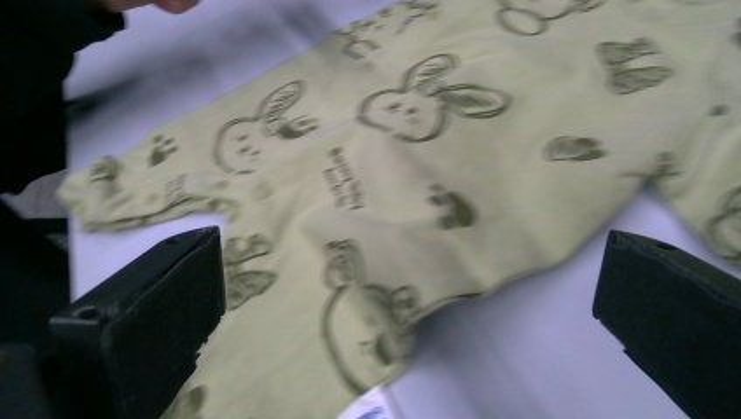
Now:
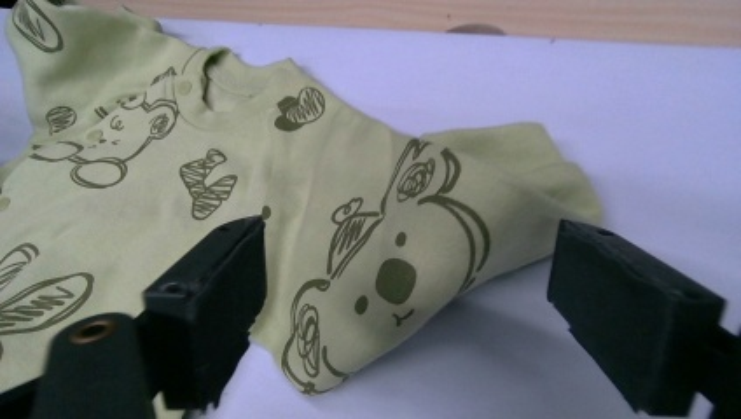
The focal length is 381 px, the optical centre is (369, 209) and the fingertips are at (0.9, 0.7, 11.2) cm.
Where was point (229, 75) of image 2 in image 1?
out of view
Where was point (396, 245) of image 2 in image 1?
out of view
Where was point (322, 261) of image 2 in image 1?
out of view
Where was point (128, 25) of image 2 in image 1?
out of view
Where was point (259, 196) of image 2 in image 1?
[700, 95]
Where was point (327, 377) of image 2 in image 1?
out of view
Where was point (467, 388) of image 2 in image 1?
out of view
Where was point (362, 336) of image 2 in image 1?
out of view
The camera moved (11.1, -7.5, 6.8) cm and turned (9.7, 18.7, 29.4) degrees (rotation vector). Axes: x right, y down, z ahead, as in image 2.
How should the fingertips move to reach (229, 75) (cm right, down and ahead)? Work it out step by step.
Match in image 1: out of view, so can't triangulate
Estimated depth ≈ 24.4 cm
Right of the camera = (x - centre x) × depth / focal length = (229 - 369) × 24.4 / 381 = -9.0 cm
Down from the camera = (y - centre y) × depth / focal length = (75 - 209) × 24.4 / 381 = -8.6 cm
From the fingertips = (right, down, depth) - fingertips = (-9.0, -8.6, 24.4) - (0.9, 0.7, 11.2) = (-9.9, -9.3, 13.2) cm
Would the fingertips close on that exact spot? no
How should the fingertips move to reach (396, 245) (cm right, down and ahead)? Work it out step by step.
Match in image 1: out of view, so can't triangulate
Estimated depth ≈ 12.0 cm
Right of the camera = (x - centre x) × depth / focal length = (396 - 369) × 12.0 / 381 = 0.9 cm
Down from the camera = (y - centre y) × depth / focal length = (245 - 209) × 12.0 / 381 = 1.1 cm
From the fingertips = (right, down, depth) - fingertips = (0.9, 1.1, 12.0) - (0.9, 0.7, 11.2) = (0.0, 0.4, 0.8) cm
Would the fingertips close on that exact spot? maybe
